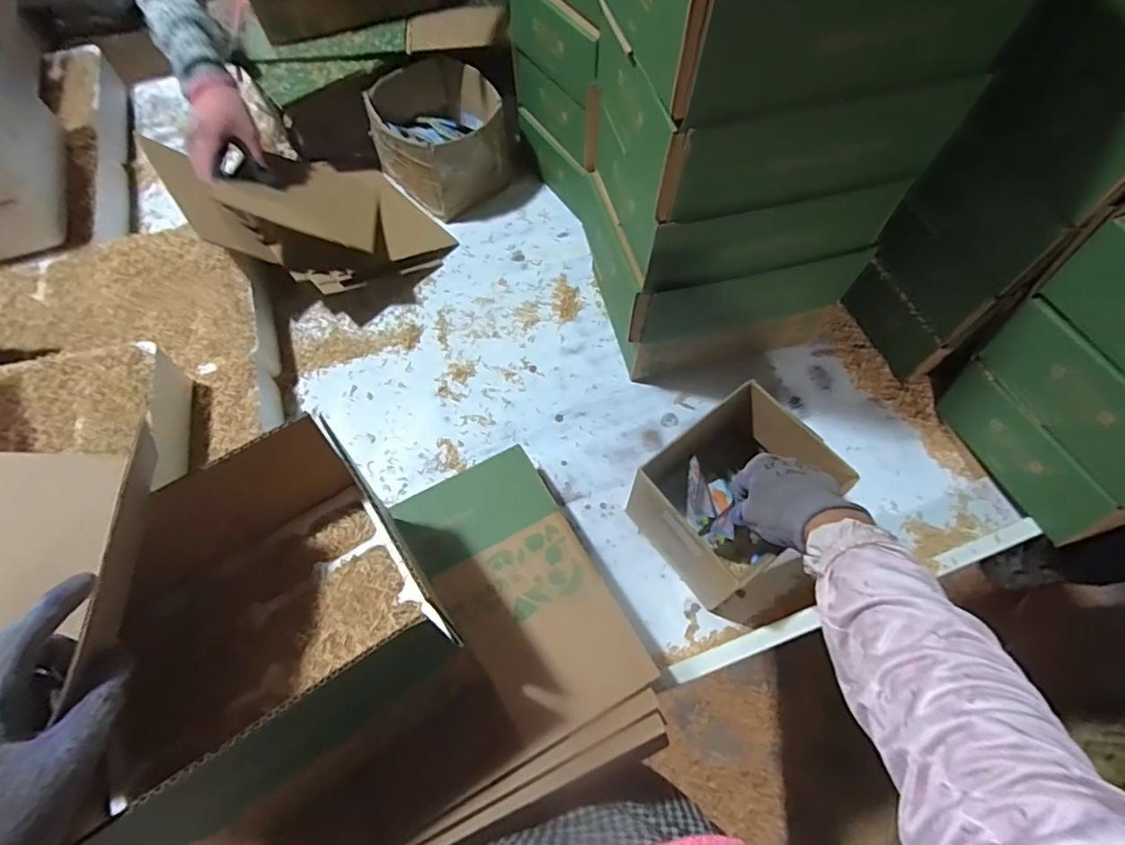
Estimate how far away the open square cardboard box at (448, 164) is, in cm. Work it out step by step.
Opposite edges: (443, 55), (444, 222)
Actual size ≈ 25.0 cm
Size in pixels = √((444 − 443)² + (222 − 55)²) = 167 px
Focal length ≈ 560 px
Depth = focal length × actual size ÷ size in pixels = 560 × 25.0 ÷ 167 = 83.8 cm
